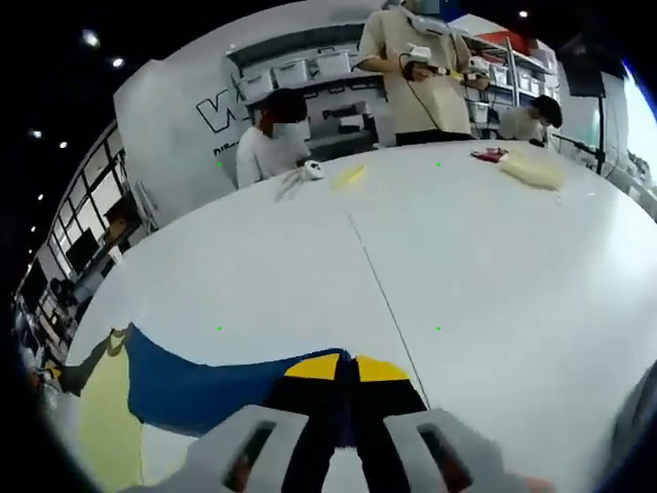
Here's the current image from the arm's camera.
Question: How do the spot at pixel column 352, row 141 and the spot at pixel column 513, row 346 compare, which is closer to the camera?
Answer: The spot at pixel column 513, row 346

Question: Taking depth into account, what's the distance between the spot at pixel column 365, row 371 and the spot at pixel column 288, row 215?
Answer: 40.4 centimetres

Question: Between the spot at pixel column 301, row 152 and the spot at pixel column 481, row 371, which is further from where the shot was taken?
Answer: The spot at pixel column 301, row 152

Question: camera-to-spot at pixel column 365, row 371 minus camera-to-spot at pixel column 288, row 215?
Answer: -35.7 centimetres

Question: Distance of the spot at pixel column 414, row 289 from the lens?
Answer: 22.6 centimetres

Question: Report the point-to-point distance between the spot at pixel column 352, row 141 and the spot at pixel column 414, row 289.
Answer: 170.3 centimetres

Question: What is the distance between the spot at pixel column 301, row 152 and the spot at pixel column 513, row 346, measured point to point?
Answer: 140.0 centimetres

